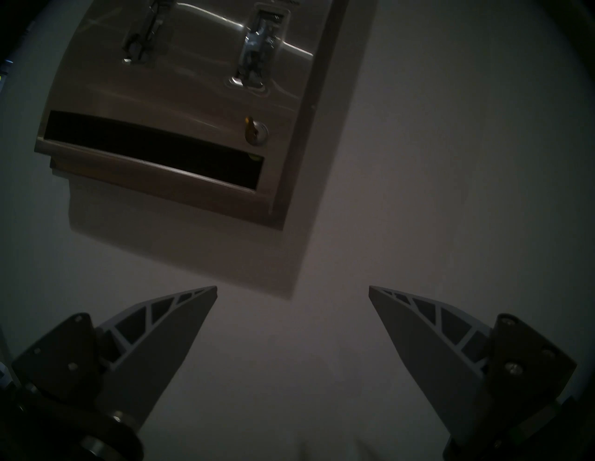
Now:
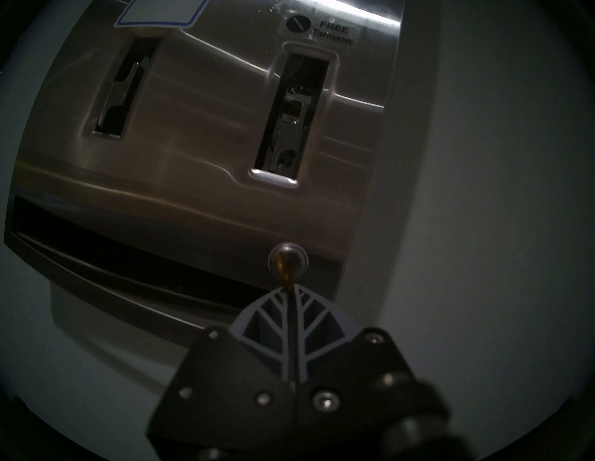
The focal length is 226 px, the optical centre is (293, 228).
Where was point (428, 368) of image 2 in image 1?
[400, 277]
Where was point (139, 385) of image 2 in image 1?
[143, 279]
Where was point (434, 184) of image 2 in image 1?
[401, 106]
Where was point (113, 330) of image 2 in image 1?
[125, 228]
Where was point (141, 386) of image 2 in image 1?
[145, 280]
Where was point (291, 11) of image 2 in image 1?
out of view
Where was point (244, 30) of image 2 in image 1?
out of view
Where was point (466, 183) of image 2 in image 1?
[433, 108]
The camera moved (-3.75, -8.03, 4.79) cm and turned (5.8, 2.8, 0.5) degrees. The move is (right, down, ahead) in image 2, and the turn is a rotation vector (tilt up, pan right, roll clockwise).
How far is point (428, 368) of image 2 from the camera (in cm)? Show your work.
Same point in image 1: (400, 277)
Lens distortion: too large to triangulate
Estimated depth ~ 25.7 cm
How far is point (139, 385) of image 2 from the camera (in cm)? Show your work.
Same point in image 1: (143, 279)
Lens distortion: too large to triangulate
Estimated depth ~ 21.6 cm
